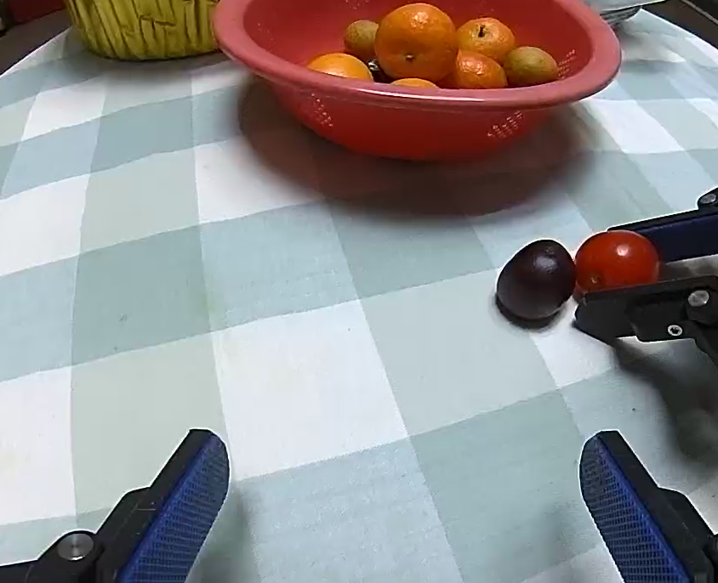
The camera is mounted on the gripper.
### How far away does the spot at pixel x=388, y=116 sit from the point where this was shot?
0.188 metres

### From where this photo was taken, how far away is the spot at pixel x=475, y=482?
0.146 metres

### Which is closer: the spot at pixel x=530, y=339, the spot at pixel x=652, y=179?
The spot at pixel x=530, y=339

